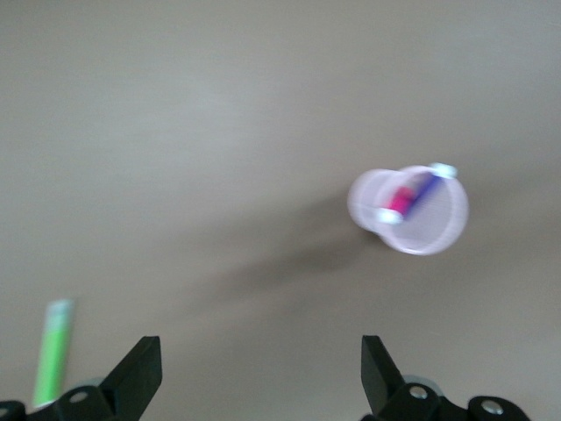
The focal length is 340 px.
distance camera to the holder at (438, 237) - 35.3 centimetres
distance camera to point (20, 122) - 36.8 centimetres
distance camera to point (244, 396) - 45.6 centimetres
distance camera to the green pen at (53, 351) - 41.3 centimetres
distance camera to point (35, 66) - 36.1 centimetres
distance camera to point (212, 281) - 42.6 centimetres
